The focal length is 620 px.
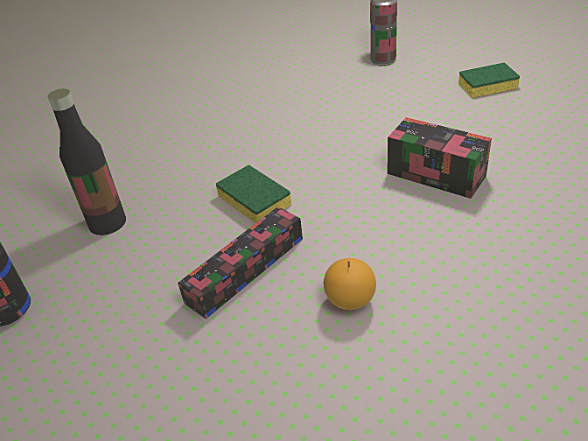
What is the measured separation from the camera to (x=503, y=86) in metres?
1.158

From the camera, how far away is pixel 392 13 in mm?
1217

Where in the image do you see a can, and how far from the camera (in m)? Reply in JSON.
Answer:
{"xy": [383, 31], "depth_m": 1.237}

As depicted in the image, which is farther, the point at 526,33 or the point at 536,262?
the point at 526,33

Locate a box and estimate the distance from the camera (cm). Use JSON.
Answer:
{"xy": [240, 262], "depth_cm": 82.1}

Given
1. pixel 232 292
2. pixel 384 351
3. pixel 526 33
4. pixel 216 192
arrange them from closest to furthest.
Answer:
pixel 384 351, pixel 232 292, pixel 216 192, pixel 526 33

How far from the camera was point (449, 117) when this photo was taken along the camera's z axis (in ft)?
3.667

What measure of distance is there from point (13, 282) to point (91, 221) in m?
0.165

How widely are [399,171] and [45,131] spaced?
2.311 feet

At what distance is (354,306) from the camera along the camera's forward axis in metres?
0.770

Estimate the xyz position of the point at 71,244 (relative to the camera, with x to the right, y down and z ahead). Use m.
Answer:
(-0.343, 0.037, 0.944)

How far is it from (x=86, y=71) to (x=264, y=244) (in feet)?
2.622

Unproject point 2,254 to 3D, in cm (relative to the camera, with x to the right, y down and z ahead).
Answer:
(-37.4, 4.3, 78.3)

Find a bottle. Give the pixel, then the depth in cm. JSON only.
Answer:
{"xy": [87, 168], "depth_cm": 87.4}

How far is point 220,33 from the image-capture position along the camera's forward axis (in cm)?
148.8

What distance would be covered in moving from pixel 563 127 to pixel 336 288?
22.19 inches

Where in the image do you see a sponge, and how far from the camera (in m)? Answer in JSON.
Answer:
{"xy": [488, 80], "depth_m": 1.152}

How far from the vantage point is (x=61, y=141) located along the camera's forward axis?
859 millimetres

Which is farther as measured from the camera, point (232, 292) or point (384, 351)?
point (232, 292)

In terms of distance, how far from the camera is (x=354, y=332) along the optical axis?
30.29 inches

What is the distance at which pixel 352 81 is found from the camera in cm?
125.0
